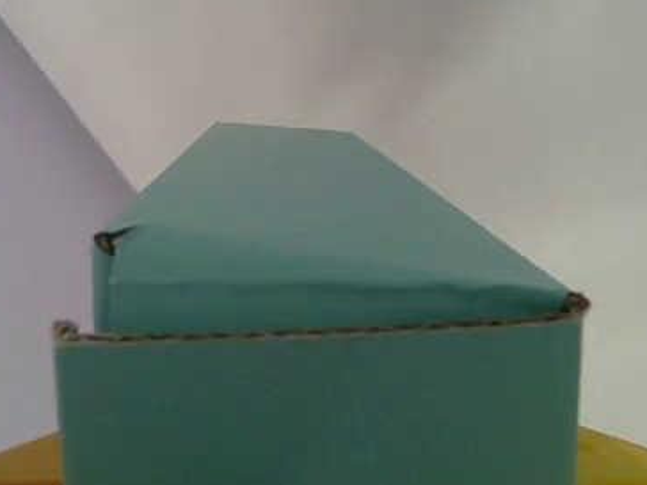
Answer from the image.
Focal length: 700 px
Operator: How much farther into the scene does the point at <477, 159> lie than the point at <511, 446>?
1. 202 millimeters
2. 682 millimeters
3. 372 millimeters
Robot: 1. 202 millimeters
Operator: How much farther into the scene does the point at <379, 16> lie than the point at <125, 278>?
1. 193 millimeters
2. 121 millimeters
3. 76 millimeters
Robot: 1. 193 millimeters
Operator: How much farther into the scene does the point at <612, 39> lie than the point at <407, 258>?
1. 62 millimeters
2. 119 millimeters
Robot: 2. 119 millimeters
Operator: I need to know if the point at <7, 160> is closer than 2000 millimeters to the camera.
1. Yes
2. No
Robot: 1. Yes
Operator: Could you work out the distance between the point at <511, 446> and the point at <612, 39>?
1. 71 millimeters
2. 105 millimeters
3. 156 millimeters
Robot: 3. 156 millimeters
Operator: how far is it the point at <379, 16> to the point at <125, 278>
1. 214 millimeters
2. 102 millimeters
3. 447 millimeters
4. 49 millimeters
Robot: 1. 214 millimeters
